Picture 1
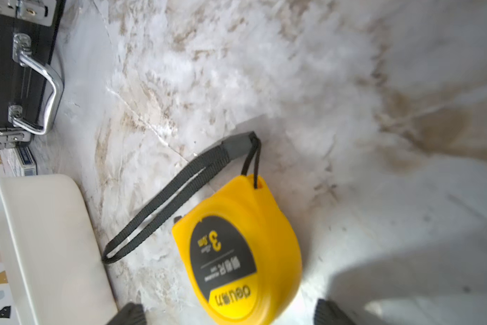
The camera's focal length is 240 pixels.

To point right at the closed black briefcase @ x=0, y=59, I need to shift 223 mm left and 81 mm up.
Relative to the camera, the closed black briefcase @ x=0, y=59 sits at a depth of 228 mm.
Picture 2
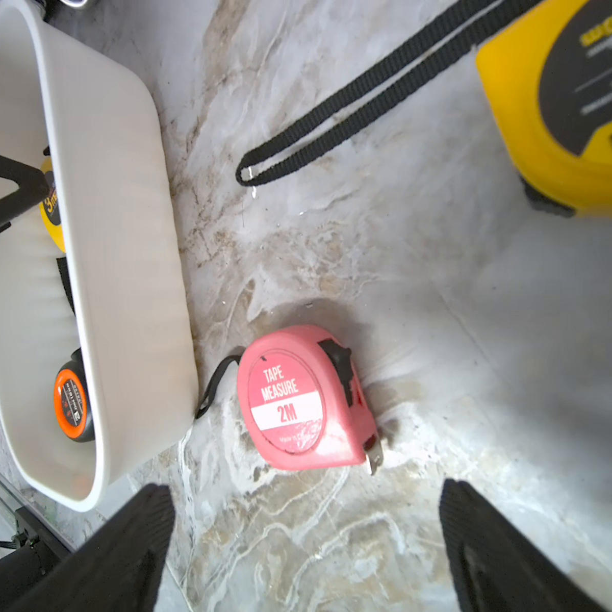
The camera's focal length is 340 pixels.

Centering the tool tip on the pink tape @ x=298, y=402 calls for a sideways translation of 5 mm left.
